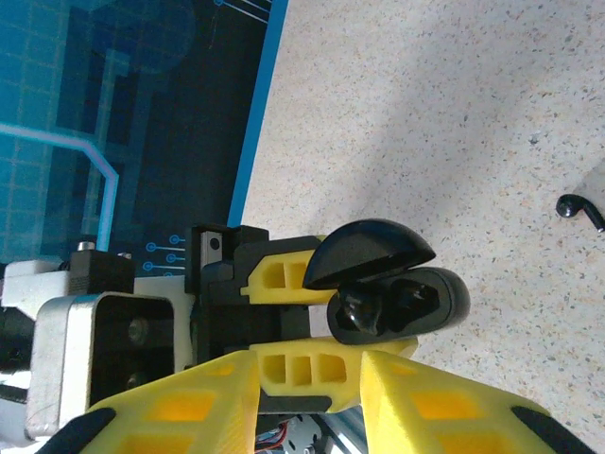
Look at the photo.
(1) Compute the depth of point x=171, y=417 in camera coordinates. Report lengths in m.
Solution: 0.072 m
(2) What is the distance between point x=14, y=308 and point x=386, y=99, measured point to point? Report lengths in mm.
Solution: 373 mm
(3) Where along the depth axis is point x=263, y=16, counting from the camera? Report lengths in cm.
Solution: 68.5 cm
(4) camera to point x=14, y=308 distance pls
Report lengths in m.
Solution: 0.133 m
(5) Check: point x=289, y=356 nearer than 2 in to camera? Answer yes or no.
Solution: no
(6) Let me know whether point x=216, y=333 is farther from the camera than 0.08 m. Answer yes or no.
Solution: yes
